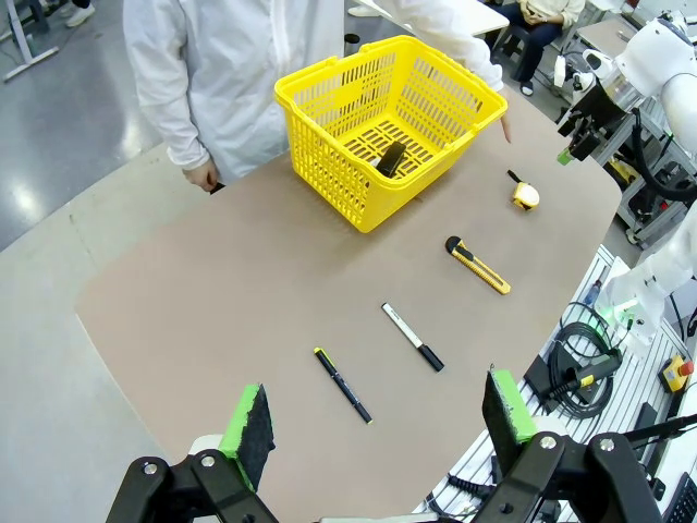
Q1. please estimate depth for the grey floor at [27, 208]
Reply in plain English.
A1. Close to 1.504 m.

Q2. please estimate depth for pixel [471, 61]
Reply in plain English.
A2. Close to 0.687 m.

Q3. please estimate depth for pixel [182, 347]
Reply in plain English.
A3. Close to 0.536 m.

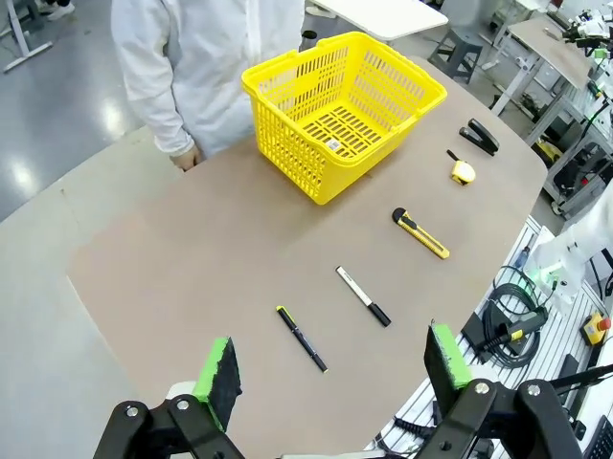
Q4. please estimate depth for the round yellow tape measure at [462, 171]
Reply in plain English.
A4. Close to 0.765 m.

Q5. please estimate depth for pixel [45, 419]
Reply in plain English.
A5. Close to 1.013 m.

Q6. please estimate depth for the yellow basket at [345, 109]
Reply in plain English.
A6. Close to 0.812 m.

